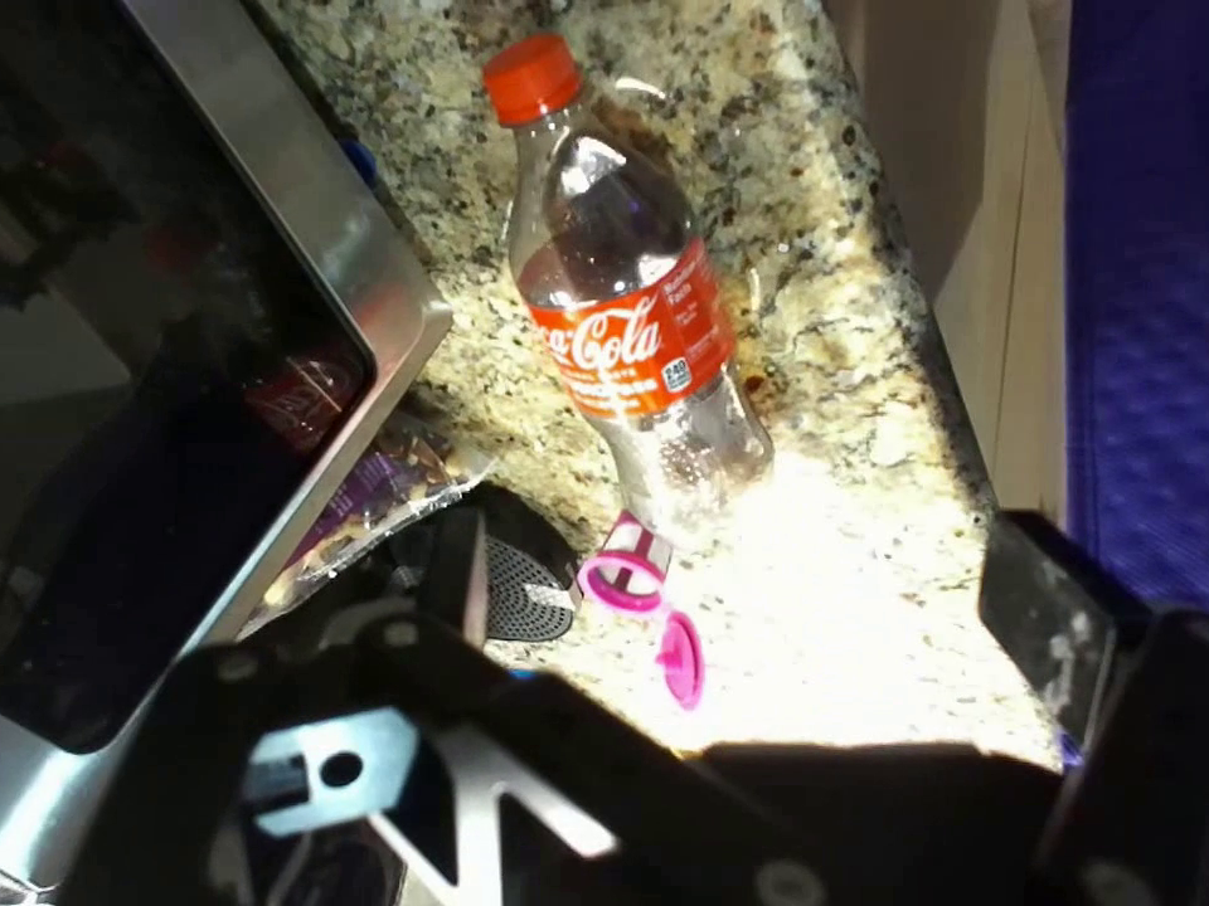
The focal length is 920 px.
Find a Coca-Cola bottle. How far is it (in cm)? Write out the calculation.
Position in the image: (629, 307)
Endpoints: (535, 325), (706, 247)
Apparent span = √((706 − 535)² + (325 − 247)²) = 188 px
True span ≈ 6.8 cm
Distance from the camera = focal length × true span ÷ apparent span = 920 × 6.8 ÷ 188 = 33.3 cm
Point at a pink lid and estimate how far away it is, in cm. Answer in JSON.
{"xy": [684, 659], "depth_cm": 47.5}
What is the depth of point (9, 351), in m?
0.270
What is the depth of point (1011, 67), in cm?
80.1
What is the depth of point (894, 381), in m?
0.389
